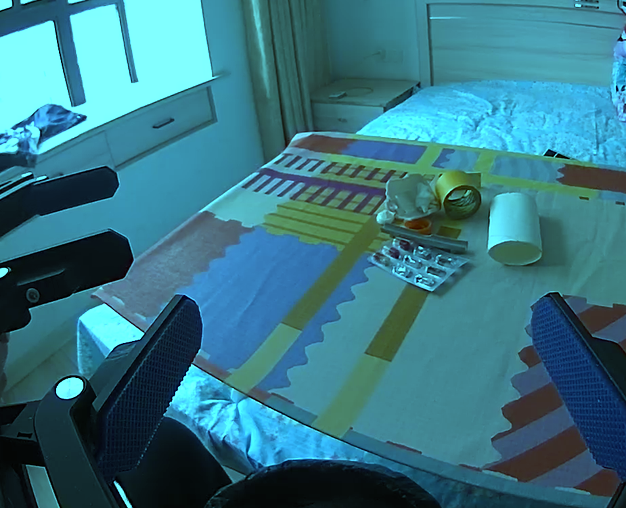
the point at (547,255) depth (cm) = 38.2
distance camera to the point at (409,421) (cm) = 28.2
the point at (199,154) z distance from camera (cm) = 179.3
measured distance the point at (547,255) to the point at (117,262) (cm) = 39.5
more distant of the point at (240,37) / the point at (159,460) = point at (240,37)
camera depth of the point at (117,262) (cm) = 13.5
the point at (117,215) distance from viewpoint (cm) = 153.2
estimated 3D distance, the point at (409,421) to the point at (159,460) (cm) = 32.4
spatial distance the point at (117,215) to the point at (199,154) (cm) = 48.2
